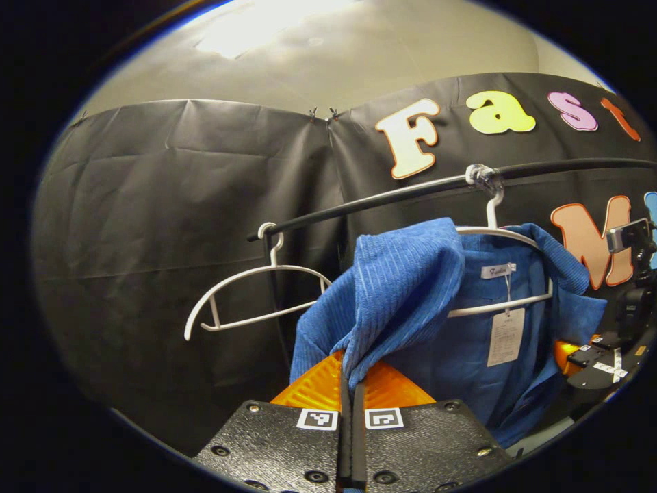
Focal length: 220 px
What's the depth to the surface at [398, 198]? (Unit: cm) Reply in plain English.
I'd say 27.5cm.
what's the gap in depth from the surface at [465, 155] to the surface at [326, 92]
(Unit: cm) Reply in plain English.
The surface at [326, 92] is farther by 50.0cm.
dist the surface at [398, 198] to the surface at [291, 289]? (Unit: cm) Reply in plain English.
They're about 48.0cm apart.
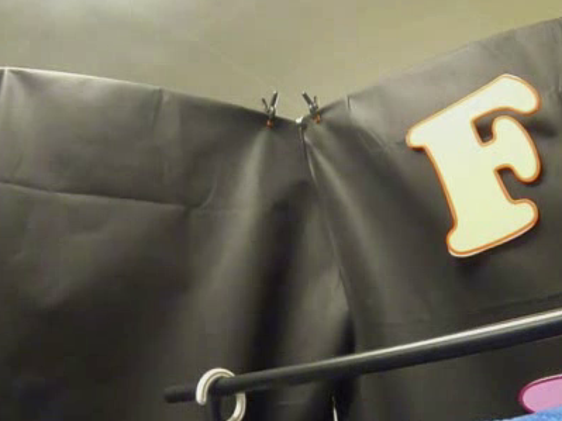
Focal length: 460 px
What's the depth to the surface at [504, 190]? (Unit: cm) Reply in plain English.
I'd say 74.1cm.
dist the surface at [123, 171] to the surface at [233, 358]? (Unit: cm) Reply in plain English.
They're about 40.3cm apart.
